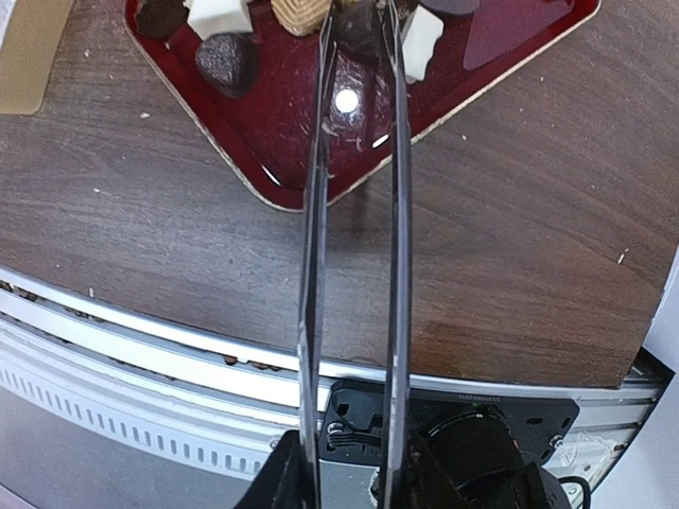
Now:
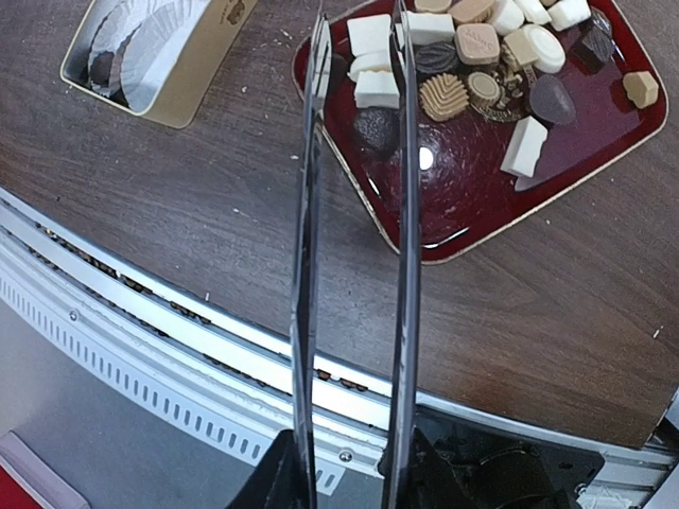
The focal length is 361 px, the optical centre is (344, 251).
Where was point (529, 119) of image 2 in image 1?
[417, 10]
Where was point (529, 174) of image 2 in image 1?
[422, 76]
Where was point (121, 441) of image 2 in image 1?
[66, 459]
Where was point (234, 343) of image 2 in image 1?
[130, 338]
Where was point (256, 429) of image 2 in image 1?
[178, 428]
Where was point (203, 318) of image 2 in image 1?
[95, 317]
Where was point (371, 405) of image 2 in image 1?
[290, 385]
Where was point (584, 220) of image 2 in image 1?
[511, 130]
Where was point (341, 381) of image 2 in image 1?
[250, 363]
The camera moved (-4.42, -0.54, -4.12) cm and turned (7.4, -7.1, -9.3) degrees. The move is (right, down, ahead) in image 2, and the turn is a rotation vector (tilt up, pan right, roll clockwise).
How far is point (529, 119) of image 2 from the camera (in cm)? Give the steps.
In image 1: (417, 10)
Lens distortion: too large to triangulate
Estimated depth: about 18.8 cm
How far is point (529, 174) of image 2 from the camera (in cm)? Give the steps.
In image 1: (422, 76)
Lens distortion: too large to triangulate
Estimated depth: about 19.5 cm
